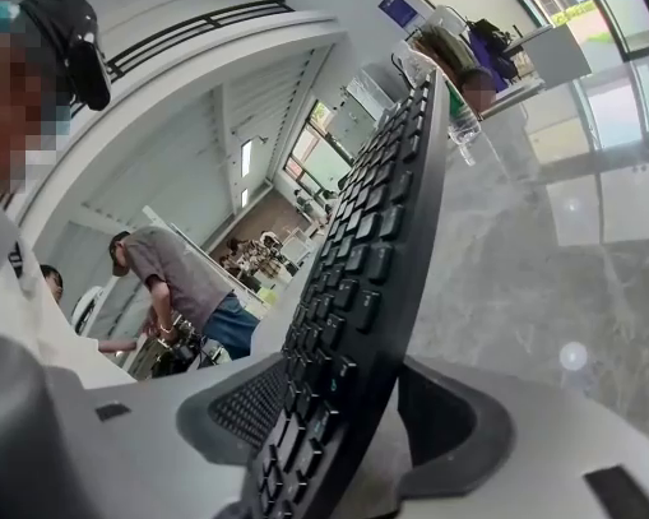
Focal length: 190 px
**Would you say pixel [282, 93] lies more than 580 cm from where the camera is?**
Nope

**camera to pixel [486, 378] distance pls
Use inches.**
2.8

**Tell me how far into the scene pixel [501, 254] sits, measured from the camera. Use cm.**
11.1

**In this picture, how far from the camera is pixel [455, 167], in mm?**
258

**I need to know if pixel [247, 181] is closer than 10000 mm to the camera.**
Yep

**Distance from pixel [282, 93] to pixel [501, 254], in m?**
4.185

